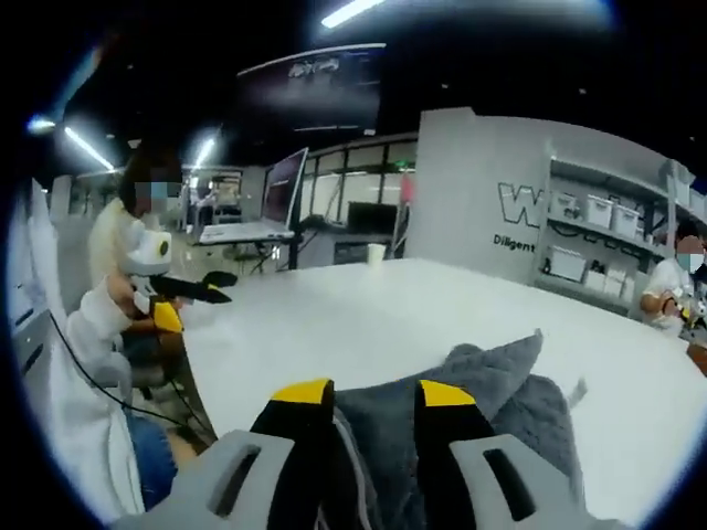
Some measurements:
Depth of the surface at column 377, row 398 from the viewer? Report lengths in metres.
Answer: roughly 0.236 m
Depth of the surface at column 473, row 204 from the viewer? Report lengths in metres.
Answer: roughly 2.655 m
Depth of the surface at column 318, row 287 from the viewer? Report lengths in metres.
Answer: roughly 0.613 m
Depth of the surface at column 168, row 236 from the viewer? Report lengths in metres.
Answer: roughly 0.260 m
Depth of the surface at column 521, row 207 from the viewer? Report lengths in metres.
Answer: roughly 2.214 m
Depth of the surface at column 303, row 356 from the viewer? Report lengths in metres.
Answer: roughly 0.310 m
